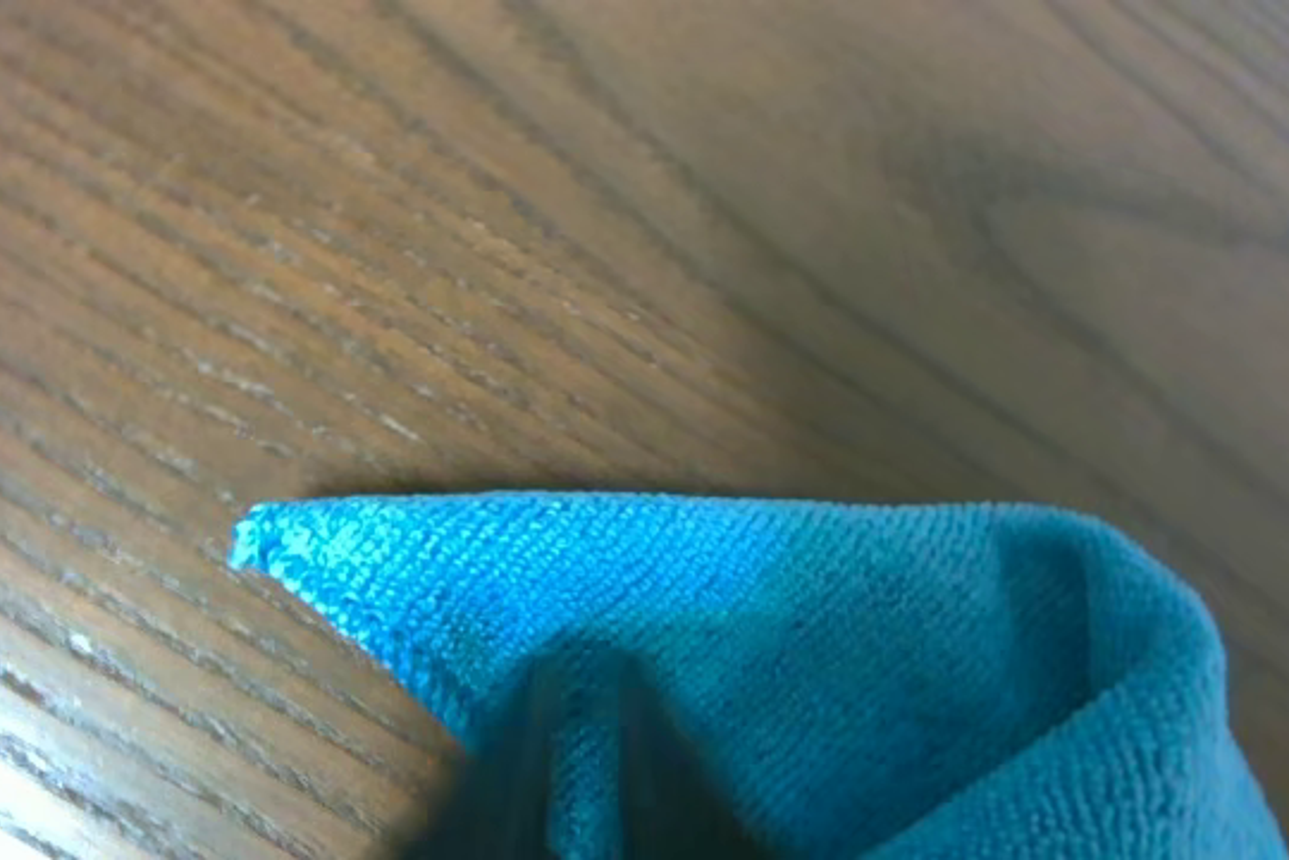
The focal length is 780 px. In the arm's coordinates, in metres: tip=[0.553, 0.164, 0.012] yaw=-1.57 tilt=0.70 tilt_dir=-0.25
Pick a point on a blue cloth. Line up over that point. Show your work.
Blue cloth: at (944, 667)
Spot straight below the gripper: (558, 703)
Offset right in the image: about 0.054 m
Offset up in the image: about 0.004 m
Image right, in the arm's axes = (cos(yaw), sin(yaw)) = (cos(-1.57), sin(-1.57)) = (0.001, -1.000)
Image up, in the arm's axes = (-sin(yaw), cos(yaw)) = (1.000, 0.001)
Move = offset right * image right + offset up * image up = 0.054 * (0.001, -1.000) + 0.004 * (1.000, 0.001) = (0.004, -0.054) m
Goal = tip + move = (0.553, 0.164) + (0.004, -0.054) = (0.557, 0.110) m
Distance to move = sqrt(0.004^2 + (-0.054)^2) = 0.054 m
Lined up before the move (within 0.02 m)? 0.054 >= 0.02, so no
